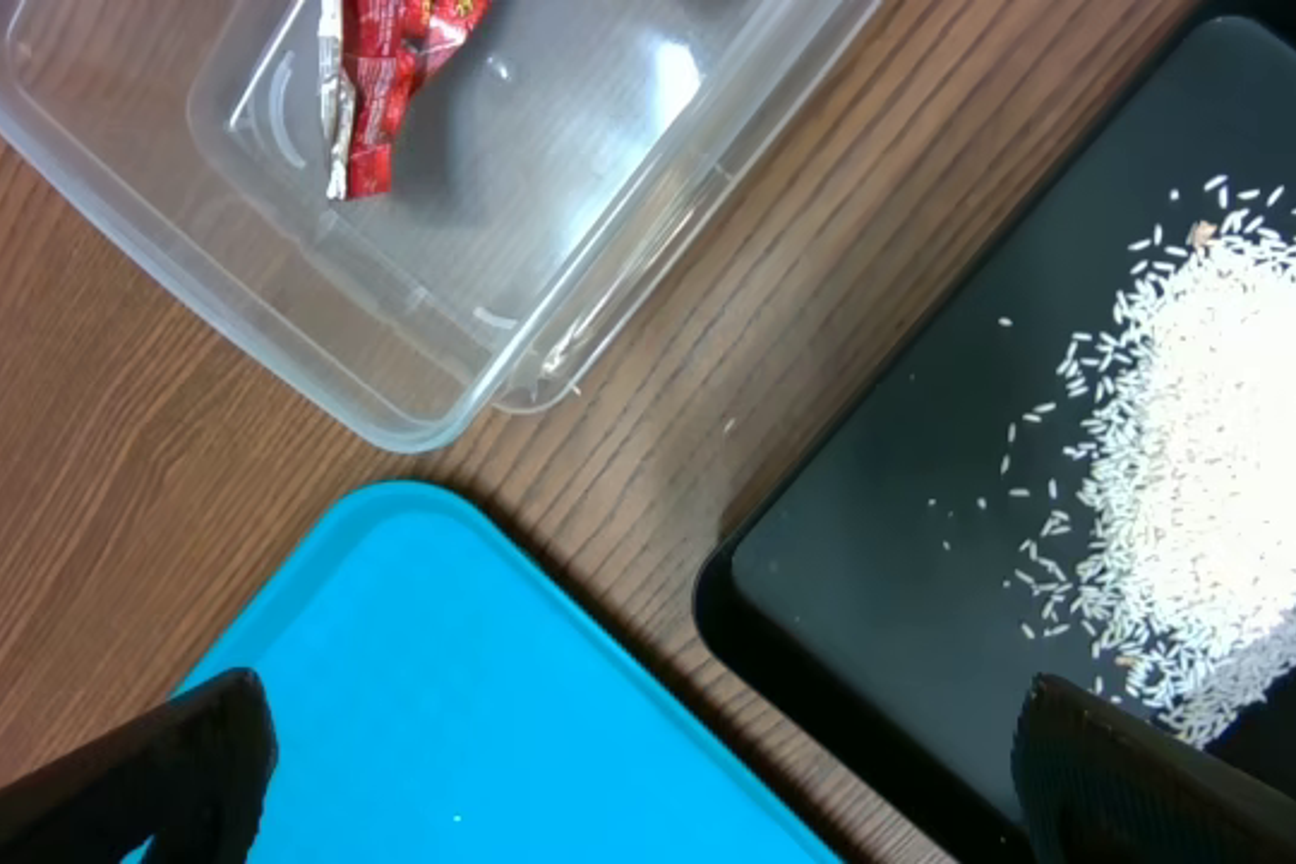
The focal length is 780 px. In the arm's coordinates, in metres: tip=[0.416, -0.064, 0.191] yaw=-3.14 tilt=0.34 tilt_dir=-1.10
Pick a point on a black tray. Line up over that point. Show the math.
Black tray: at (855, 615)
Spot straight below the gripper: (726, 456)
Gap right in the image ~ 0.049 m
Gap up in the image ~ -0.057 m
Image right, in the arm's axes = (cos(yaw), sin(yaw)) = (cos(-3.14), sin(-3.14)) = (-1.000, -0.002)
Image up, in the arm's axes = (-sin(yaw), cos(yaw)) = (0.002, -1.000)
Move = gap right * image right + gap up * image up = 0.049 * (-1.000, -0.002) + (-0.057) * (0.002, -1.000) = (-0.049, 0.057) m
Target = tip + move = (0.416, -0.064) + (-0.049, 0.057) = (0.367, -0.007) m
Distance to move = sqrt((-0.049)**2 + 0.057**2) = 0.075 m
Lined up before moving (within 0.02 m)? 0.075 >= 0.02, so no
